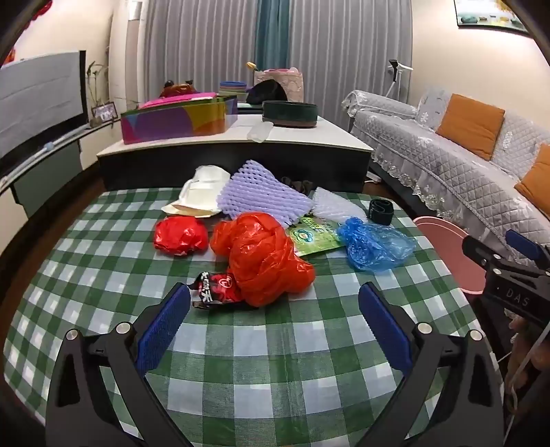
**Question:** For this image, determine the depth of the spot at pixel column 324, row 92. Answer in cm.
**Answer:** It's roughly 183.1 cm from the lens.

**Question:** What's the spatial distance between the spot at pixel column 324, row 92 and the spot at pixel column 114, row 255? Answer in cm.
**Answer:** Approximately 224.3 cm.

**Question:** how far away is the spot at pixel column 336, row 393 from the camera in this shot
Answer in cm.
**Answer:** Approximately 13.2 cm.

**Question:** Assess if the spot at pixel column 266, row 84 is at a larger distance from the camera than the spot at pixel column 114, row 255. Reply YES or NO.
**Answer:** YES.

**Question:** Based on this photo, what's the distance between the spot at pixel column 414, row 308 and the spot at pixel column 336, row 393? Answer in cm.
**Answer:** They're about 13.9 cm apart.

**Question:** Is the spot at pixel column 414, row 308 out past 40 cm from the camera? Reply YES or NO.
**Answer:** NO.

